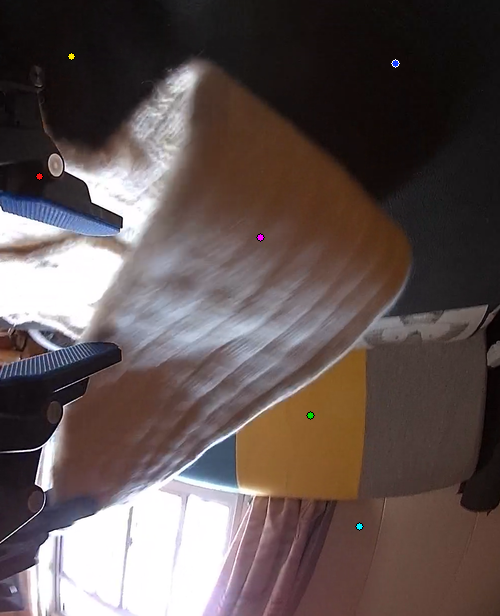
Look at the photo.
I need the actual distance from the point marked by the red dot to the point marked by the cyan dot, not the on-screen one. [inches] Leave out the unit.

46.7

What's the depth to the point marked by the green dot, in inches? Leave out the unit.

31.3

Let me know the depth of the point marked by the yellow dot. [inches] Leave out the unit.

2.9

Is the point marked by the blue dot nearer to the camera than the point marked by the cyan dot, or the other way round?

point marked by the blue dot

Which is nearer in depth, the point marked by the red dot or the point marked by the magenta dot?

point marked by the red dot

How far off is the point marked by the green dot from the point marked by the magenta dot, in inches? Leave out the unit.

29.9

